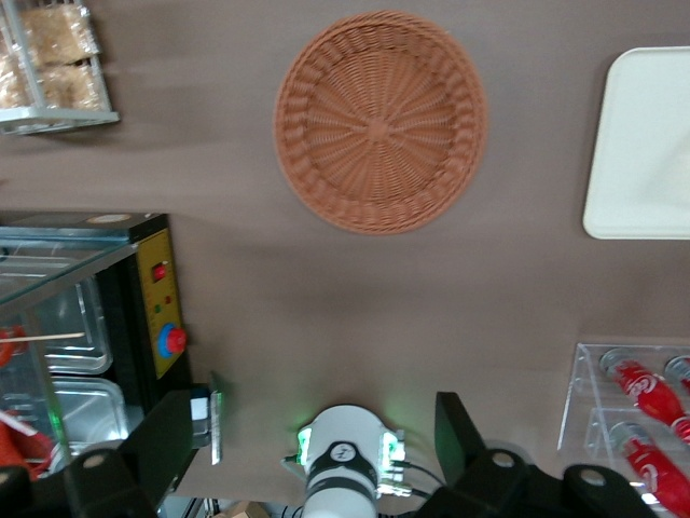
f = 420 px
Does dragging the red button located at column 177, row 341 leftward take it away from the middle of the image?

yes

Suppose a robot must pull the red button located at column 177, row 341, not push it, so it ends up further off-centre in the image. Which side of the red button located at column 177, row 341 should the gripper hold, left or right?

left

